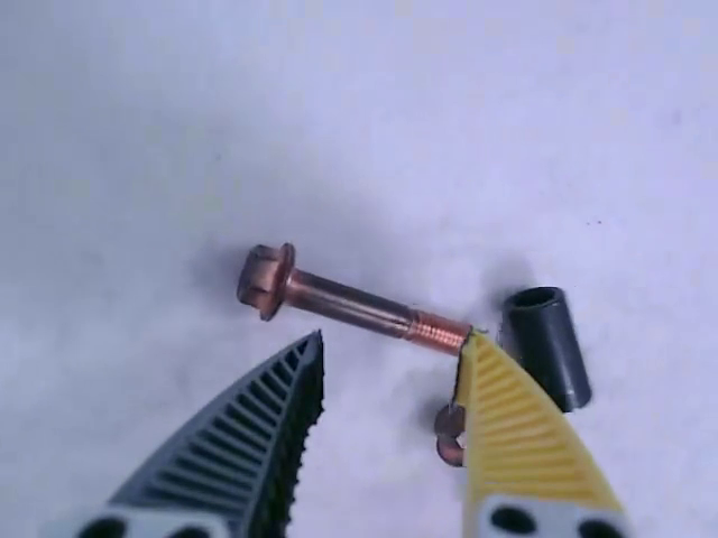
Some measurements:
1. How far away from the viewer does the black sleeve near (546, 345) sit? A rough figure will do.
about 13 cm
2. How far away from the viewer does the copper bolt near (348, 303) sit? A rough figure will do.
about 13 cm
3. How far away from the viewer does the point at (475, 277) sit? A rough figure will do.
about 14 cm
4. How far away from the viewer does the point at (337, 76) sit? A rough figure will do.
about 12 cm
